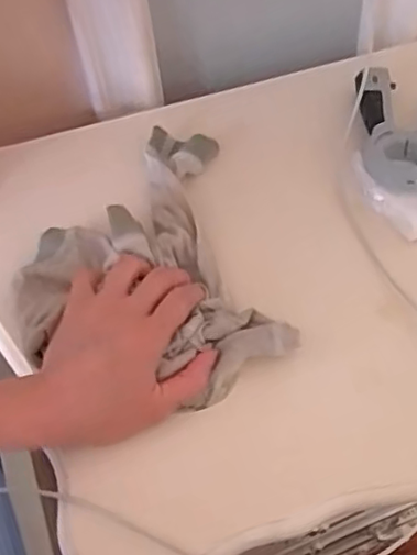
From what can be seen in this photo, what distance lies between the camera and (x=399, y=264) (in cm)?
48.5

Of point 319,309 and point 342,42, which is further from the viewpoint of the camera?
point 342,42

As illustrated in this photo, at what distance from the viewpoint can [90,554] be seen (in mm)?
392

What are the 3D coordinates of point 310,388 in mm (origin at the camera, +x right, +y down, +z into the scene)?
(70, 76, 442)

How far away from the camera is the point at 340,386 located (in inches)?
17.26

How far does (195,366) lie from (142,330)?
4.1 cm

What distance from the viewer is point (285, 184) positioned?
52.6 centimetres

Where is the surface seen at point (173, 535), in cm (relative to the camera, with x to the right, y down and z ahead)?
(-2.1, 15.4, 38.7)

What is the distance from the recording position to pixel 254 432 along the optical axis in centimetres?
42.6

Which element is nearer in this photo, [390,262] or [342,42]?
[390,262]

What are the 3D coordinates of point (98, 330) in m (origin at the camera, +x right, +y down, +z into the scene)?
(-0.066, 0.035, 0.427)

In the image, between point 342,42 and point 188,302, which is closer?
point 188,302

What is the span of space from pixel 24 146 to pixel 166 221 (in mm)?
155

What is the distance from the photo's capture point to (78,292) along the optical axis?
1.517 ft

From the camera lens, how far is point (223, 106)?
0.608m

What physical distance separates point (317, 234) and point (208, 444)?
18.0cm

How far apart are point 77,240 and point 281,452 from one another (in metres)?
0.212

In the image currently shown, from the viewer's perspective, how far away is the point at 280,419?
1.412 ft

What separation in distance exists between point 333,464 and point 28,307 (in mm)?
226

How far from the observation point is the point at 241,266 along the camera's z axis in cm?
49.2

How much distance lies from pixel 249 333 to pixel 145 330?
0.067 metres
